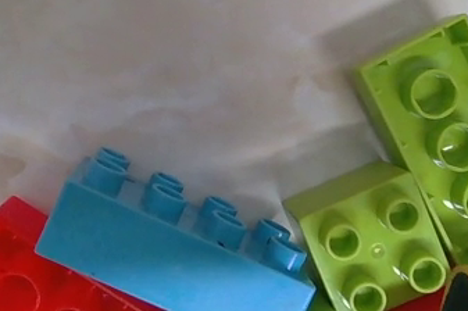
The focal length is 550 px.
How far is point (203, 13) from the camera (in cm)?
15.4
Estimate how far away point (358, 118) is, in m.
0.16
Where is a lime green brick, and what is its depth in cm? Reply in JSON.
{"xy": [370, 235], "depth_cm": 13.8}
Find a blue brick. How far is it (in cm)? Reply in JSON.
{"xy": [129, 232], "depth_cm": 12.5}
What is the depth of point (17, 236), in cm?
13.5
